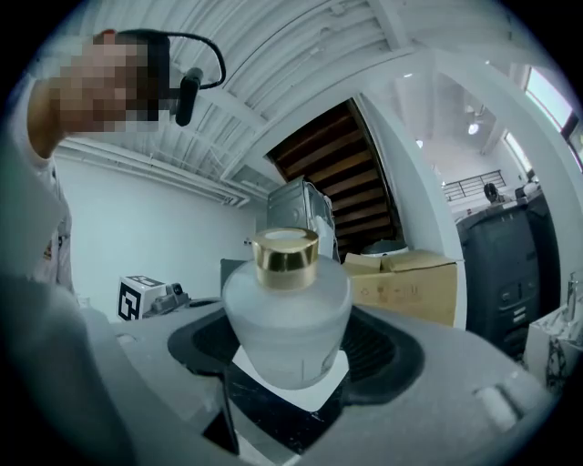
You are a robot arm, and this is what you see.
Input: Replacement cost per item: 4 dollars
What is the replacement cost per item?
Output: The replacement cost is 4 dollars per item.
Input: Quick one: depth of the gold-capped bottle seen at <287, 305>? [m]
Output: about 0.06m
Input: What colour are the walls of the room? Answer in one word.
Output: White
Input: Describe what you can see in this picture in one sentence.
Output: A rounded, frosted bottle with a shiny cap stands in front of the gripper in a bright indoor space with cardboard boxes, pale walls and a beamed ceiling behind it.
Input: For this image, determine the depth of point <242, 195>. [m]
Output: about 2.47m
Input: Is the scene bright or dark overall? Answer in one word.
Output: Bright
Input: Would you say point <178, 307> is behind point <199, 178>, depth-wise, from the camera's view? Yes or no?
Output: no
